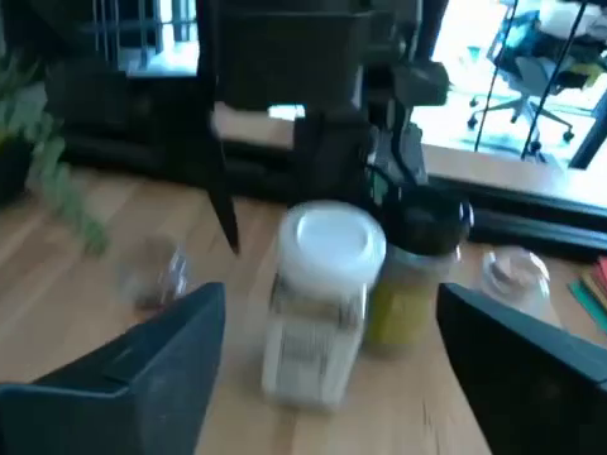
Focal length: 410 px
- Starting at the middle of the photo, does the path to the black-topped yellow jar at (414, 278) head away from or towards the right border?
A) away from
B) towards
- B) towards
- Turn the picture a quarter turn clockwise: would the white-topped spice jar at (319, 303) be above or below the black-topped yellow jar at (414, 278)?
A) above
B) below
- A) above
